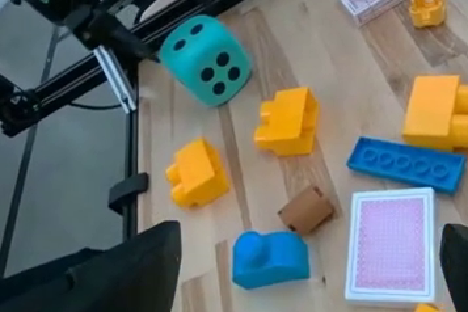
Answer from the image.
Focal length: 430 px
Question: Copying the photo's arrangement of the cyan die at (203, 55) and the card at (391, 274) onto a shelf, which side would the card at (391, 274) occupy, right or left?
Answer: Right.

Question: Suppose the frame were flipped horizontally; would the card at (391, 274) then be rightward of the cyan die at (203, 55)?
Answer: No.

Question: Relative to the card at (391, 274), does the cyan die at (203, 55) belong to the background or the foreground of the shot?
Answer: The background.

